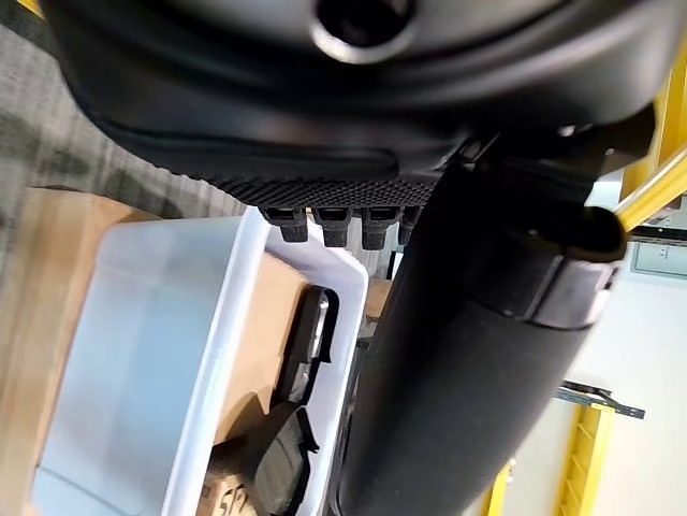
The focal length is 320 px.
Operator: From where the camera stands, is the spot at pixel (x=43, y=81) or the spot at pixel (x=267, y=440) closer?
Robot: spot at pixel (x=267, y=440)
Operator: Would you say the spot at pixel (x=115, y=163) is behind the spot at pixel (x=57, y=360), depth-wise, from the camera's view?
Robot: yes
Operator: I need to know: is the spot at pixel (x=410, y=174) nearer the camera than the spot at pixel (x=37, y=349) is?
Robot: yes
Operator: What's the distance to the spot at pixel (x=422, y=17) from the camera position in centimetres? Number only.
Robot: 3.9
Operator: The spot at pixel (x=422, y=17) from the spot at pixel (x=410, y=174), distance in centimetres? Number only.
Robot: 2.5
